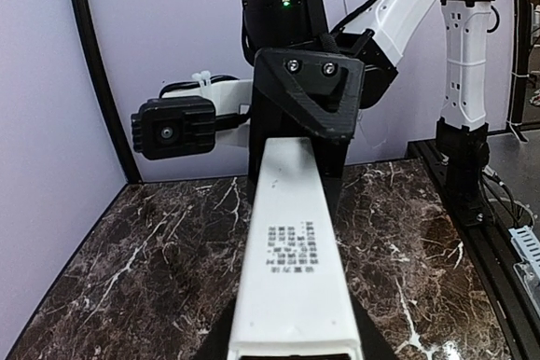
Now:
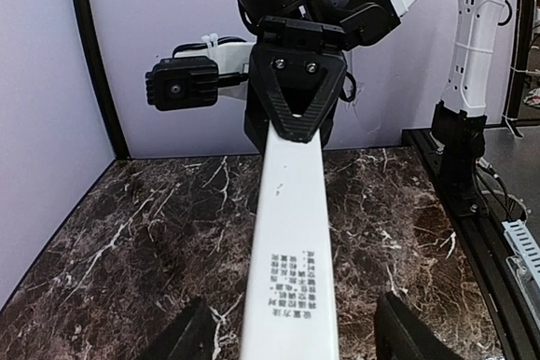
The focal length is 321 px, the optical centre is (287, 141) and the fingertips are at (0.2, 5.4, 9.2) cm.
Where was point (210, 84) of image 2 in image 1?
[206, 125]
